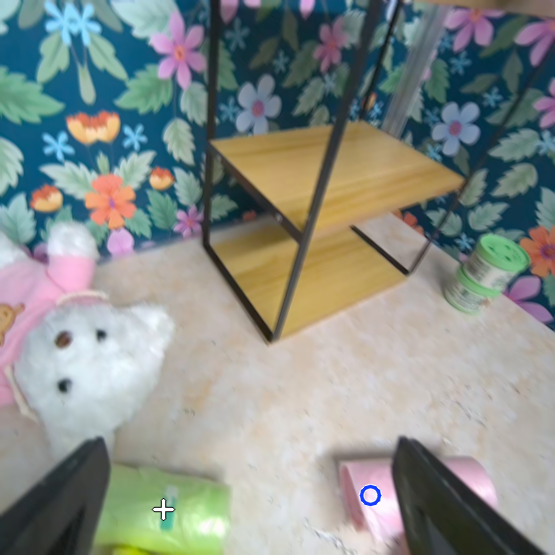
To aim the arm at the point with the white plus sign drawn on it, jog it 0.072 m to the left and 0.172 m down.
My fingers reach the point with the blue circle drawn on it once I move 0.100 m to the right, 0.193 m down and 0.100 m forward.
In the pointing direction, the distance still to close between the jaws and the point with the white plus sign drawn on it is 0.079 m.
